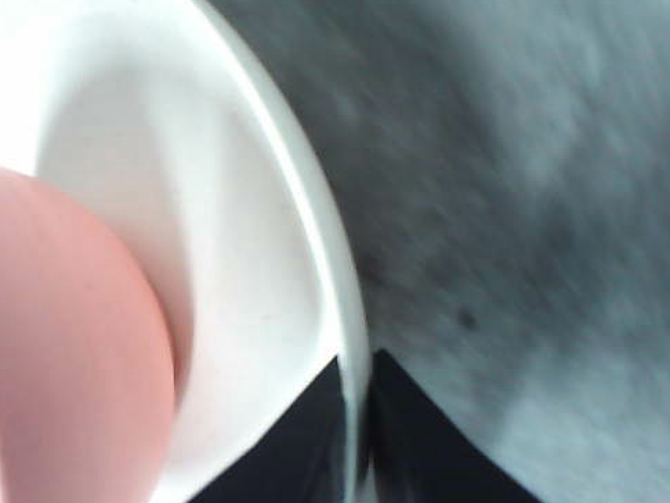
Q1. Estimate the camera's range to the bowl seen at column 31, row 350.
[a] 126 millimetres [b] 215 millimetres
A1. [a] 126 millimetres

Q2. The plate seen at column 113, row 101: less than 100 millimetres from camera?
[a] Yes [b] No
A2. [b] No

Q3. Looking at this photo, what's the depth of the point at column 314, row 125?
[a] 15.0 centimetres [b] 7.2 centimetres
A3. [a] 15.0 centimetres

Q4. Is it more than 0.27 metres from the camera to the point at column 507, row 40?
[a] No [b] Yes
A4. [a] No

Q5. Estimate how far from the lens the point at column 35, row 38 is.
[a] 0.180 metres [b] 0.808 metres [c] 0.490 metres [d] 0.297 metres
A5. [a] 0.180 metres

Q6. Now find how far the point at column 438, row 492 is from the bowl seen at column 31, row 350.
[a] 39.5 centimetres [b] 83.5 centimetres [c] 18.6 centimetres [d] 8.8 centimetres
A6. [d] 8.8 centimetres

